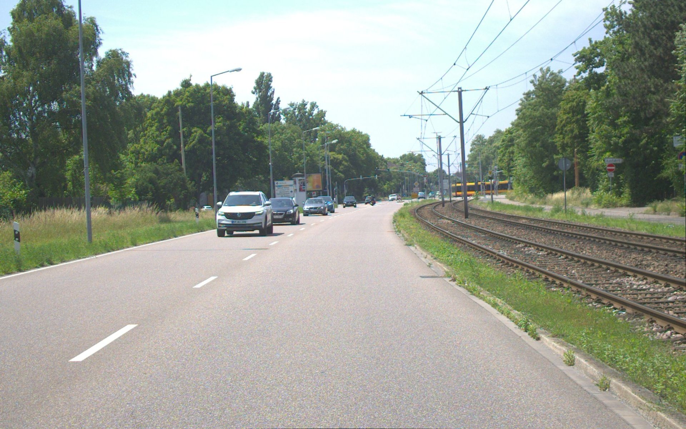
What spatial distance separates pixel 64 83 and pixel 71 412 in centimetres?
6344

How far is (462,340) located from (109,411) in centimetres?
482

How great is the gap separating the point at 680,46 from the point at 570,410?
55167 millimetres

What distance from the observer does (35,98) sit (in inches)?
2779

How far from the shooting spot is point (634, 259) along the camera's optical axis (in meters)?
24.9

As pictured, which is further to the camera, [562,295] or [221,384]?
[562,295]

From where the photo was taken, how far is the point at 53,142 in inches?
2809

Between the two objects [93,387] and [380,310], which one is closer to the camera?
[93,387]

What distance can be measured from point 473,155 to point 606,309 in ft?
178

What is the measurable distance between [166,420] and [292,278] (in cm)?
1369

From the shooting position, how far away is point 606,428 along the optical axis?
25.8 feet

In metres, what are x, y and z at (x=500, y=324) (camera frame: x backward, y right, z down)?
(-14.00, 1.82, 1.30)

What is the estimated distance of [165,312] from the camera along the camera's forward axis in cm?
1559

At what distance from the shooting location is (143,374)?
10310 mm

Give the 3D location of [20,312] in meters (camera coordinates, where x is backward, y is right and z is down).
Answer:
(-15.96, -4.18, 1.33)

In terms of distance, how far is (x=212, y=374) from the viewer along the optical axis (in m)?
10.1

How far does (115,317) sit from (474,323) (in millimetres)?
4381

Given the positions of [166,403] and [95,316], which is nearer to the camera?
[166,403]

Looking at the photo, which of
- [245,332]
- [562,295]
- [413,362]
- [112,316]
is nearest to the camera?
[413,362]

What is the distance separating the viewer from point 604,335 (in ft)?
39.5

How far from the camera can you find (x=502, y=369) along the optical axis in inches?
412

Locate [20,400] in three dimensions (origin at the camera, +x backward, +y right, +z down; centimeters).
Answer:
(-908, -237, 140)

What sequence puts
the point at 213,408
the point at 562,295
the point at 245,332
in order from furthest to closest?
the point at 562,295 > the point at 245,332 > the point at 213,408
